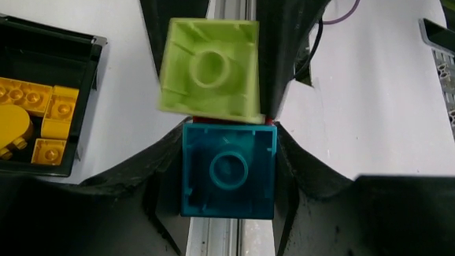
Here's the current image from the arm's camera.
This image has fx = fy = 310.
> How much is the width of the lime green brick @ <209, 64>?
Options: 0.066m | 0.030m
0.030m
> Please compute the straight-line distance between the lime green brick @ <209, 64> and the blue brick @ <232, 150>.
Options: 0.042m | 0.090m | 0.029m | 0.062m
0.029m
